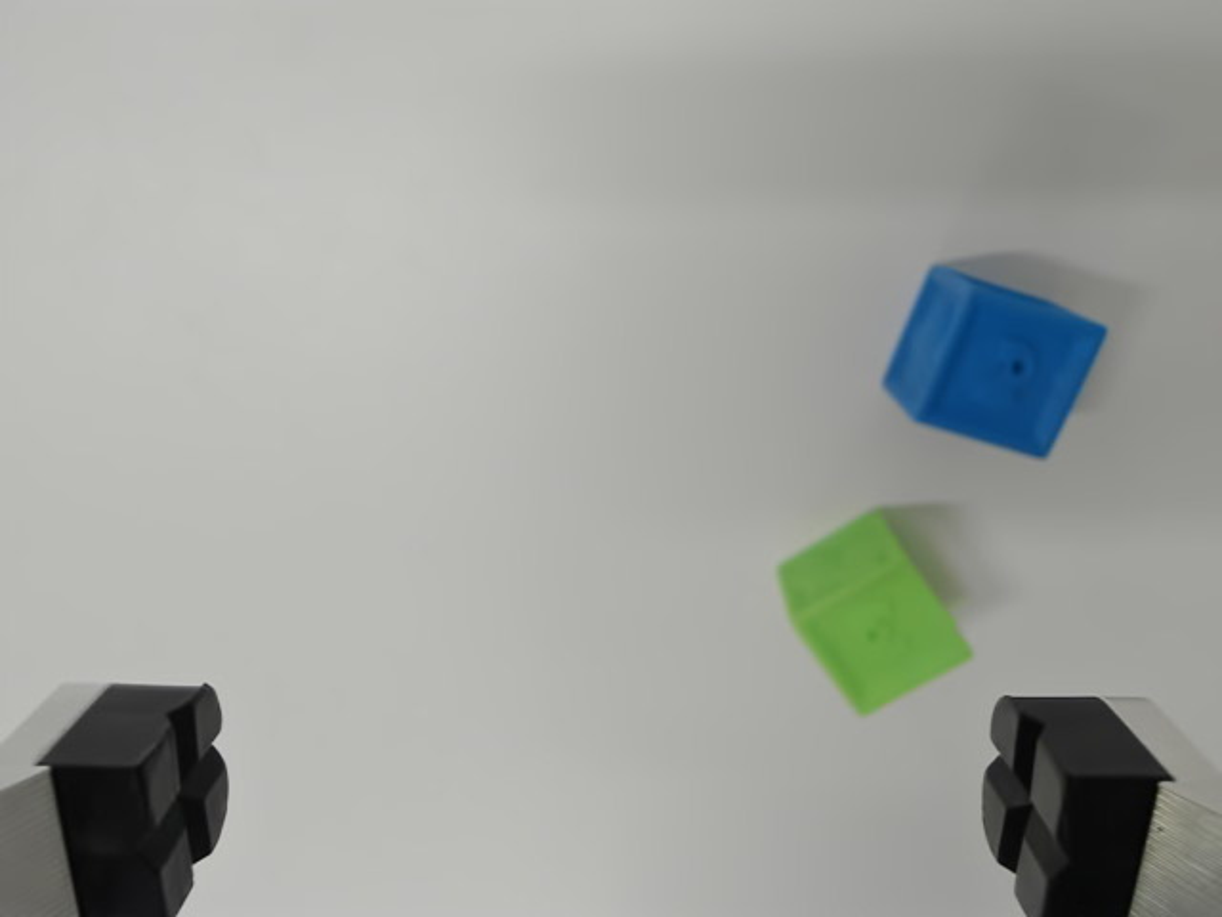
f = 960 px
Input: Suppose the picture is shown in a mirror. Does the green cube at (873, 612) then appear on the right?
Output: no
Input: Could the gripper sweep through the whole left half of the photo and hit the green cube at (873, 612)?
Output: no
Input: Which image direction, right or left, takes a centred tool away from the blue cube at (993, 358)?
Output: left
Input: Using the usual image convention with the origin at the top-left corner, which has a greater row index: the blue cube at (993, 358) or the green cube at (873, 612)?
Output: the green cube
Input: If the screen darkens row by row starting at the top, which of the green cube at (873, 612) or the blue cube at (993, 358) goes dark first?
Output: the blue cube
